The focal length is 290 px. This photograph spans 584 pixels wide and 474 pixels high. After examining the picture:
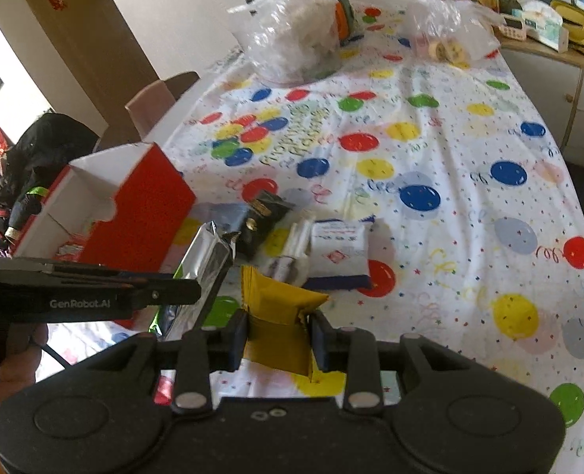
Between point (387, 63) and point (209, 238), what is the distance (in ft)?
1.64

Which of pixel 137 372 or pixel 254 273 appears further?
pixel 254 273

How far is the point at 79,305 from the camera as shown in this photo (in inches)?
4.44

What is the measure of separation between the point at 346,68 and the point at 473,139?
0.30 meters

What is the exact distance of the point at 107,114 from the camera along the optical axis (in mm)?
1773

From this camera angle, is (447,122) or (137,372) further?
(447,122)

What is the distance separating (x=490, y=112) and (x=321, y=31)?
0.32 m

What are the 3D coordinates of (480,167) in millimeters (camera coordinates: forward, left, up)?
(285, -219, 82)

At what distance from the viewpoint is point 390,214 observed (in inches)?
11.24

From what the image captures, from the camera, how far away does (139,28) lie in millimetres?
883

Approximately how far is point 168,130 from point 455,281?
1.949 ft

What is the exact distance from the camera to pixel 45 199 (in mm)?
376

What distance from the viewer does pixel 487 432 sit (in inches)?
1.53

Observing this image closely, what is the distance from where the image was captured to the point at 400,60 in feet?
1.59

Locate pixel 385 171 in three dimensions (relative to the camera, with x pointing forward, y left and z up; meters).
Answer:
(0.320, -0.108, 0.075)

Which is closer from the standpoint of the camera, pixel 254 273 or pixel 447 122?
pixel 254 273

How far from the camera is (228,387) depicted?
0.23 m

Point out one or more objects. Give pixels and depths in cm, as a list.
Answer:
- yellow packet (281, 299): 12.9 cm
